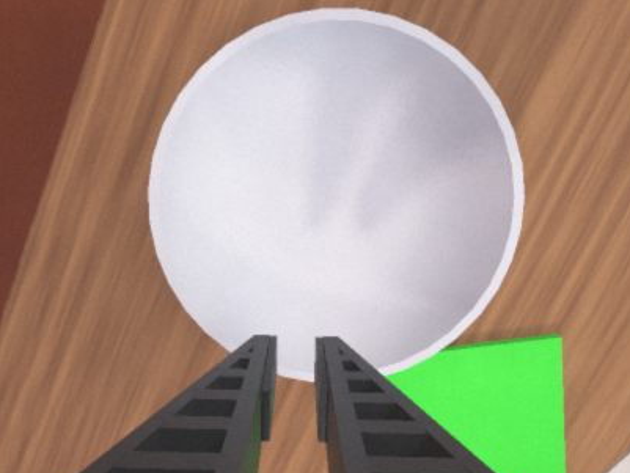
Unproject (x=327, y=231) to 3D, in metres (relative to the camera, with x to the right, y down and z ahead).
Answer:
(0.004, -0.002, 0.157)

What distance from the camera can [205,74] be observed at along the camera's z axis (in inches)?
4.84

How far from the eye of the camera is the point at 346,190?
155 mm

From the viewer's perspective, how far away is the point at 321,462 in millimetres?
178

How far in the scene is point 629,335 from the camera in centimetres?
17.1

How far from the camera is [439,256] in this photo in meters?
0.15

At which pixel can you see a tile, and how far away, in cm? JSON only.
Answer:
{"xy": [500, 407], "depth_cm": 17.0}

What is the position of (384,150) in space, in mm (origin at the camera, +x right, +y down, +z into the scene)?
(24, -31, 153)

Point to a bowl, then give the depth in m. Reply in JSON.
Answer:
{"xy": [336, 190], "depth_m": 0.155}

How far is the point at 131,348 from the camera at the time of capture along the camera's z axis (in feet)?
0.55

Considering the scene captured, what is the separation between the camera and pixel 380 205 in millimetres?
156

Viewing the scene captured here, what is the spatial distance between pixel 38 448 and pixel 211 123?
0.500ft

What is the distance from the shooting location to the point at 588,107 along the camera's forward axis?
156 millimetres
